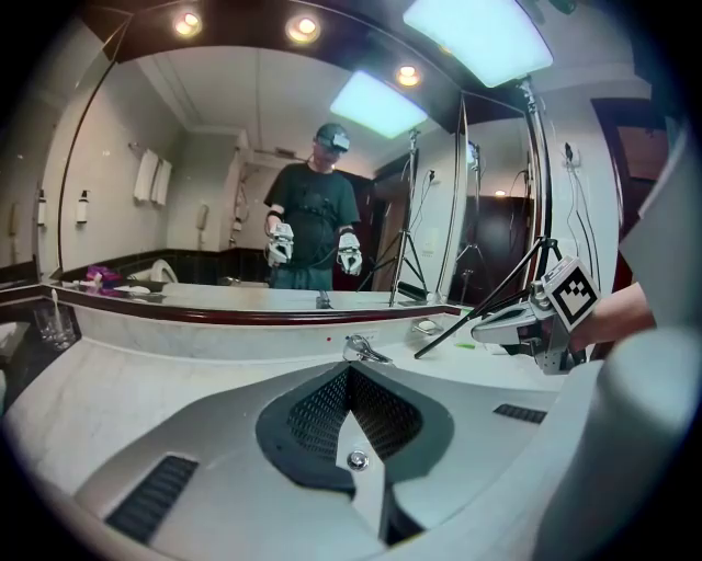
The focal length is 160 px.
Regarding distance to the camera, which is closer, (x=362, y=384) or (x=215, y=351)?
(x=362, y=384)

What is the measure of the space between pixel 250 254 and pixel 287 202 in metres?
1.475

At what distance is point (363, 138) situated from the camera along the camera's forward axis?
1.380 metres

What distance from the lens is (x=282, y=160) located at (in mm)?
1706

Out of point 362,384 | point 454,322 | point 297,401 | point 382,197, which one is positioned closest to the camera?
point 297,401

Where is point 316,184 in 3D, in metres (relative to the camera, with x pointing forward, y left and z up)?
(0.850, 0.178, 0.527)

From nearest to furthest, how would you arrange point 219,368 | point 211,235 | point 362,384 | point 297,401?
1. point 297,401
2. point 362,384
3. point 219,368
4. point 211,235

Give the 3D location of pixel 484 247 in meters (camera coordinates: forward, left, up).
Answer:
(0.717, -0.715, 0.163)

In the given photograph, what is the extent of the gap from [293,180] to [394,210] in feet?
3.862

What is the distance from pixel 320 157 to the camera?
79.3 cm

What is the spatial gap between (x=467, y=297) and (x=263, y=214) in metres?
2.268

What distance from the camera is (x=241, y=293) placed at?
732 mm

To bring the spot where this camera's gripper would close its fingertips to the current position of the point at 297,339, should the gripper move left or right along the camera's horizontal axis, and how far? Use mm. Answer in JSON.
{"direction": "left", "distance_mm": 127}

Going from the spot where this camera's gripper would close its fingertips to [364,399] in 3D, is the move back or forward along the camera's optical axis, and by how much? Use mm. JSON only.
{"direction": "back", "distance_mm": 25}

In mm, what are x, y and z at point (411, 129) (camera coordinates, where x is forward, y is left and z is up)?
(698, -353, 823)

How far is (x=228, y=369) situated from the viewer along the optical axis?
28.9 centimetres

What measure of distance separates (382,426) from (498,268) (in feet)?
3.156

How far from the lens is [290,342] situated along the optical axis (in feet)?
1.193

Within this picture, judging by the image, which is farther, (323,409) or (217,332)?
(217,332)

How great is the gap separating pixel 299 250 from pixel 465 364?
0.905m

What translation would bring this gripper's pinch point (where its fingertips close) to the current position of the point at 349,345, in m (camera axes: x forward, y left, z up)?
(0.210, 0.005, -0.084)

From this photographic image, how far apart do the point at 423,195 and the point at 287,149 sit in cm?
168.2

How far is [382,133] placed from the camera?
0.760 m

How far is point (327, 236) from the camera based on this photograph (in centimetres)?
93.5

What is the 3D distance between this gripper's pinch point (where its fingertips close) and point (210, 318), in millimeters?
340

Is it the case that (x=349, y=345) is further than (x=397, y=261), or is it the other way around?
(x=397, y=261)

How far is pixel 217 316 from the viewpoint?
286 mm
